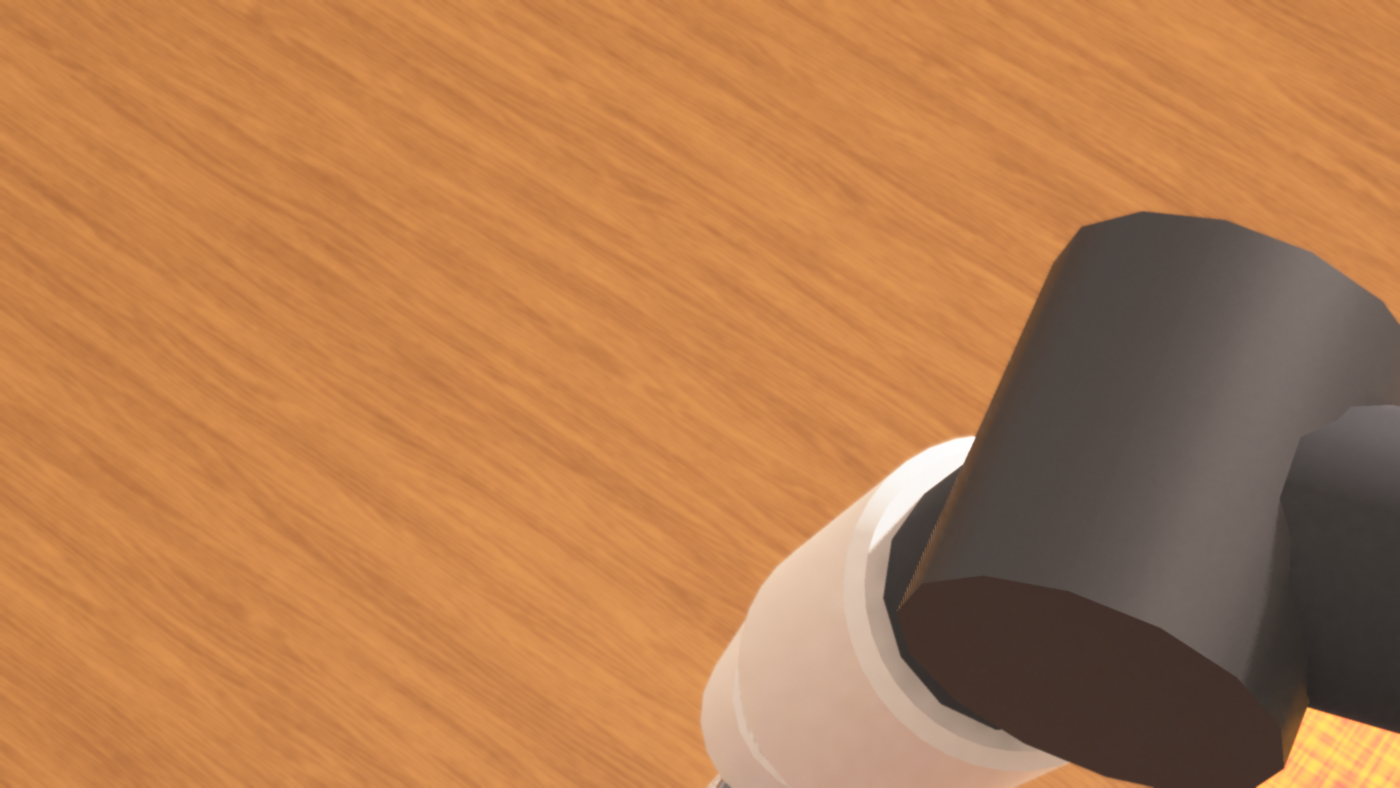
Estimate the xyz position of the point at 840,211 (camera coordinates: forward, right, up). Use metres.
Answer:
(2.019, 0.091, 0.118)

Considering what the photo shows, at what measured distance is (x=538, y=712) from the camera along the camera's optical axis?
185.8cm

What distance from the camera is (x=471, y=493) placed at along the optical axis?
192.5cm

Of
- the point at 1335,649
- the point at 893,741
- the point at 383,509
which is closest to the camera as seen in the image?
the point at 1335,649

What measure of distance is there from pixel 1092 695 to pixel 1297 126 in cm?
161.6

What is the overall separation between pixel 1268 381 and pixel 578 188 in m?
1.568

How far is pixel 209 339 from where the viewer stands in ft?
6.477

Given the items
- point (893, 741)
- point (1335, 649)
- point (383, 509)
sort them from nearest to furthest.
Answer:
point (1335, 649)
point (893, 741)
point (383, 509)

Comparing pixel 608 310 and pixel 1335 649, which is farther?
pixel 608 310

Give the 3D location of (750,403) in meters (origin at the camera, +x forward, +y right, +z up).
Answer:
(1.954, 0.032, -0.006)

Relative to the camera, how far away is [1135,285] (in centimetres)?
48.5

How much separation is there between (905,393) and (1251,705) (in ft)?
4.908

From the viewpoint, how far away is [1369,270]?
2.000 meters

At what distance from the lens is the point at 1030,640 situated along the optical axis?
477 millimetres

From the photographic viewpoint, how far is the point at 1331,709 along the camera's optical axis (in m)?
0.483

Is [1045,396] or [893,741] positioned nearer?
[1045,396]

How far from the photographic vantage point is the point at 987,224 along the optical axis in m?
2.015

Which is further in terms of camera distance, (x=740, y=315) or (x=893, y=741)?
(x=740, y=315)

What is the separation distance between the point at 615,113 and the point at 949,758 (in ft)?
4.990

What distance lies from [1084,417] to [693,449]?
4.813ft

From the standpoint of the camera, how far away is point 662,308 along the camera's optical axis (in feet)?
6.514

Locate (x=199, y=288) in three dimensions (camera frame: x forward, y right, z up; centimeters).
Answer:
(199.1, -32.0, 6.7)

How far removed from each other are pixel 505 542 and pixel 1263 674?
146.2 centimetres
